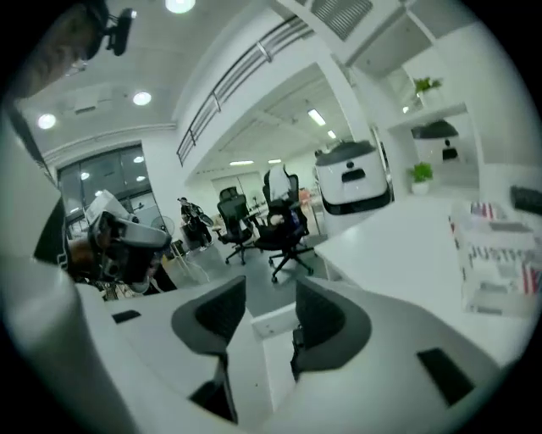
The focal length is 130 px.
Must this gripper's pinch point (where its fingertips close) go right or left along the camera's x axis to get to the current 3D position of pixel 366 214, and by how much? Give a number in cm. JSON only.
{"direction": "right", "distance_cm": 69.0}

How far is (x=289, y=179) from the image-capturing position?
1.439 meters

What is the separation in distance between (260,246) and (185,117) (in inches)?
186.47

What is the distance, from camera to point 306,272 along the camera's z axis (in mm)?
1261

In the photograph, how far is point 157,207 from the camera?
3.546 meters

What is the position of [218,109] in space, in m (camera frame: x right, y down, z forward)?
(-1.154, -2.363, 2.249)

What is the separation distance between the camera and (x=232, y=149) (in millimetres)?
3604

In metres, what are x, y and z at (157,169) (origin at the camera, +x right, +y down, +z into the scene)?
(-3.968, -1.645, 3.483)

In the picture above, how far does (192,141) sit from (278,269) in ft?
13.490

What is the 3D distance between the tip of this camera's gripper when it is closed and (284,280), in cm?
133.2

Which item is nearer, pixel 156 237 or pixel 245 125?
pixel 156 237

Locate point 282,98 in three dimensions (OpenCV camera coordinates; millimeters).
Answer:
(234, -2338, 2019)

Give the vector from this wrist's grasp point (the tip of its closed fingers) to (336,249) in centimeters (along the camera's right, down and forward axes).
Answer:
(16.0, 2.6, 16.6)

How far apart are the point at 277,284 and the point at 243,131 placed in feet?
10.921

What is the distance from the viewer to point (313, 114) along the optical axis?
2.349m

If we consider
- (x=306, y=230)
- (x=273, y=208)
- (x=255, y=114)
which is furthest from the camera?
(x=255, y=114)

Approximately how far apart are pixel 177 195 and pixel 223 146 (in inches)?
101.27

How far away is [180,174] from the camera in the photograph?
4092 mm

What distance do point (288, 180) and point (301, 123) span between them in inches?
117.55

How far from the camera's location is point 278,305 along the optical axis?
0.991m

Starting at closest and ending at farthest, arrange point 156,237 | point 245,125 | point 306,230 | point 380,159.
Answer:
point 156,237 → point 380,159 → point 306,230 → point 245,125

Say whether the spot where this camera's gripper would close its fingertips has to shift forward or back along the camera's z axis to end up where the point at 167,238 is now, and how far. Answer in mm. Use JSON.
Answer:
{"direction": "forward", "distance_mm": 53}

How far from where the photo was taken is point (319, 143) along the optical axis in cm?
477.3

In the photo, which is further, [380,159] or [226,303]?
[380,159]

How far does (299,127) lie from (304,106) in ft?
3.414

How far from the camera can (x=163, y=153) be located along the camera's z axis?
356.6 centimetres

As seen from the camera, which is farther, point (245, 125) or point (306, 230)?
point (245, 125)
